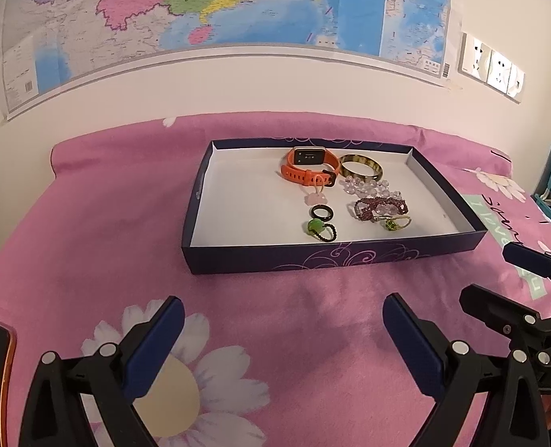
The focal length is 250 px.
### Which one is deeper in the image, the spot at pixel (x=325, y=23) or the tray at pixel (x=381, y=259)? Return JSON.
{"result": "spot at pixel (x=325, y=23)"}

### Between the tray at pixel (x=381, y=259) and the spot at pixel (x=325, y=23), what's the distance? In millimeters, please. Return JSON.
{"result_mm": 338}

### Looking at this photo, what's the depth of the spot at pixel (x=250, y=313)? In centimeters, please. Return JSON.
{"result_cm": 16.5}

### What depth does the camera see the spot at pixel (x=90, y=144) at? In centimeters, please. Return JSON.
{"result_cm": 33.1}

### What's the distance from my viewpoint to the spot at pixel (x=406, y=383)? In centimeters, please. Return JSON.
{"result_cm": 12.2}

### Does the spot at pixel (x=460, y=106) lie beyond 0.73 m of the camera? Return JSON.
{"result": false}

